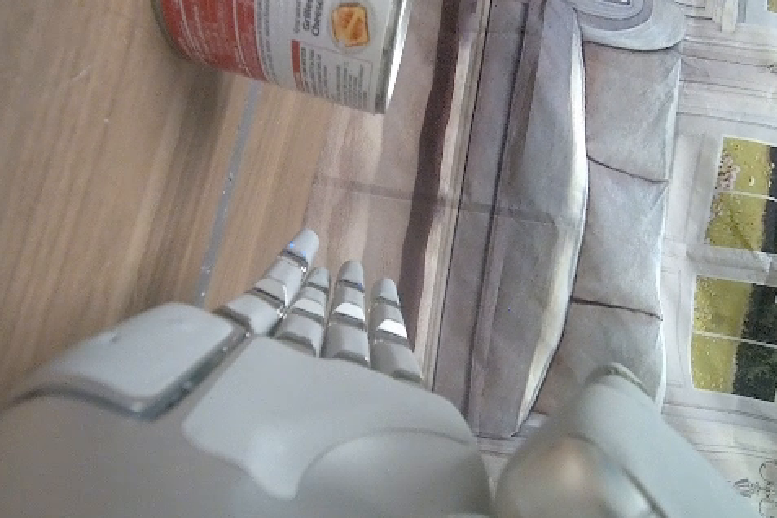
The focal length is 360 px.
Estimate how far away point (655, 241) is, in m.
0.533
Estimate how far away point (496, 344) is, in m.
0.511
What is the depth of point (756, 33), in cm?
54.2
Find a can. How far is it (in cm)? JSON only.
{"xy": [300, 26], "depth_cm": 14.6}
